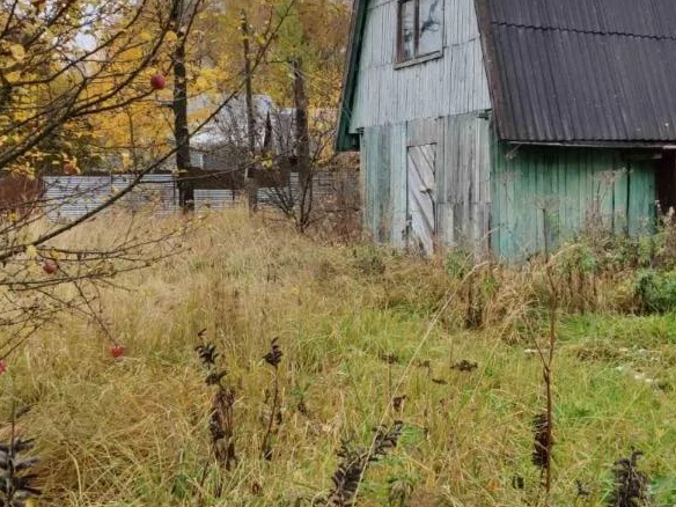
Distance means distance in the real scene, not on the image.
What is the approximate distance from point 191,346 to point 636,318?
13.6 feet

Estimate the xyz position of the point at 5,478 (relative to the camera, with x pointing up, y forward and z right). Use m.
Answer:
(-0.55, 1.82, -0.82)

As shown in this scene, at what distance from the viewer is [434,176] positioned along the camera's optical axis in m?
11.1

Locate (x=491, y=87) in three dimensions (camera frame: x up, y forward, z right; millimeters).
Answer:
(2137, 9079, 1972)

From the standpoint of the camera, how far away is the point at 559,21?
973 centimetres

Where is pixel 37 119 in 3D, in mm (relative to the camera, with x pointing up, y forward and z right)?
(553, 2922, -1239)

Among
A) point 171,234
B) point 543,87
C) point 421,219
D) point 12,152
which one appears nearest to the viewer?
point 12,152

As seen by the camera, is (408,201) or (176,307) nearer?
(176,307)

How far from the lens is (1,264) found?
298 centimetres

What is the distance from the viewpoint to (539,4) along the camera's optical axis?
969cm

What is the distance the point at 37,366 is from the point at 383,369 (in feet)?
6.93

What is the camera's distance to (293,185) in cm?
1599

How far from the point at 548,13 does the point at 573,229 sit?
9.86 feet

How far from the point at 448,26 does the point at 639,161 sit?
11.1ft

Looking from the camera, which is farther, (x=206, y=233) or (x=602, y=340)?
(x=206, y=233)

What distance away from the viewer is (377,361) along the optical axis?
193 inches

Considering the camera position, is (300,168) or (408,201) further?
(300,168)

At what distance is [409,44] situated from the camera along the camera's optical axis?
38.0ft

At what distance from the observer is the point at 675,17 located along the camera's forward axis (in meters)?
10.5

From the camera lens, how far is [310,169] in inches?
536

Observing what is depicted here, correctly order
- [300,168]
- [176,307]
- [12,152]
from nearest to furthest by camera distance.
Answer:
[12,152] → [176,307] → [300,168]

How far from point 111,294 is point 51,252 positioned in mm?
2842

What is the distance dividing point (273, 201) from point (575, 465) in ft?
34.8
